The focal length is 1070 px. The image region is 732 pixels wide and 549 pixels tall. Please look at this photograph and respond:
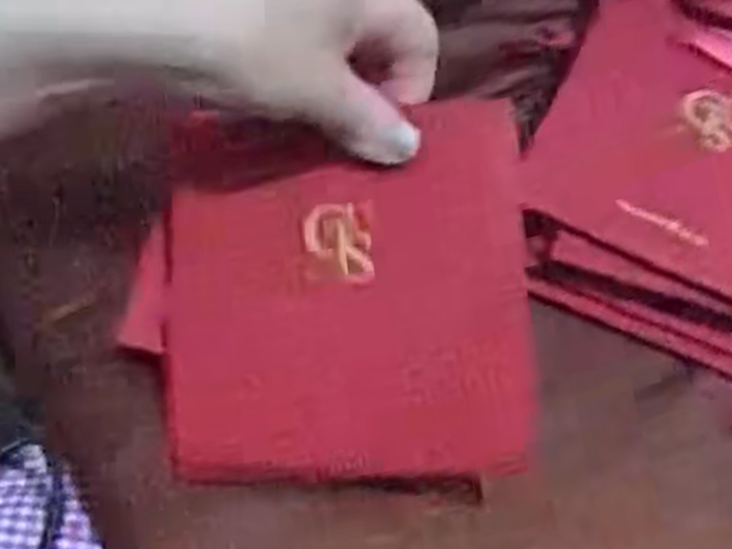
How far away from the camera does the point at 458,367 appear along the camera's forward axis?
0.50 meters

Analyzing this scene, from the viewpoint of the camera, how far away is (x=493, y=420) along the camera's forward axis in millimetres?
502

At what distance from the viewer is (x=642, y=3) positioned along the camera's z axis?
56.1 centimetres

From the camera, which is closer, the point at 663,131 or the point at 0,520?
the point at 0,520

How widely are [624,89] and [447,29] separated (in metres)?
0.15

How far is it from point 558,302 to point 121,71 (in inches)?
9.30

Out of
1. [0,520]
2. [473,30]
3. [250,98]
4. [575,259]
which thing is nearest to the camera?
[250,98]

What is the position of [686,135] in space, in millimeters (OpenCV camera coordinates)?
(153, -67, 519)

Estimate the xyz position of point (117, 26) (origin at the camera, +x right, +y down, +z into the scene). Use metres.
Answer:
(-0.081, -0.080, 0.340)

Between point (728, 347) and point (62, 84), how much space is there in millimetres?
310

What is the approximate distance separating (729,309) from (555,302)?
0.08 meters

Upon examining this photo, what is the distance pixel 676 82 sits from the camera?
529 mm

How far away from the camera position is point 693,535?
45.2 centimetres

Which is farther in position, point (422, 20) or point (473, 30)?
point (473, 30)

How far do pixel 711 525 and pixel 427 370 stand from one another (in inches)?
5.26

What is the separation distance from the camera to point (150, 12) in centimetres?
33.9

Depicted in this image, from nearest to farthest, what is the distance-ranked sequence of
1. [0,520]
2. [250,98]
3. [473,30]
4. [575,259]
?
[250,98] < [0,520] < [575,259] < [473,30]

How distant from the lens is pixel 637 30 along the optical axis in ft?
1.78

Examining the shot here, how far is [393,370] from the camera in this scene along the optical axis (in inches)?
19.57

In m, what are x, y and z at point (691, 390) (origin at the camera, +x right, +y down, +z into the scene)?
(0.143, 0.050, 0.486)

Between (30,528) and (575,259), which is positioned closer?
(30,528)

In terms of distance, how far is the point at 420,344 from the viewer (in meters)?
0.49
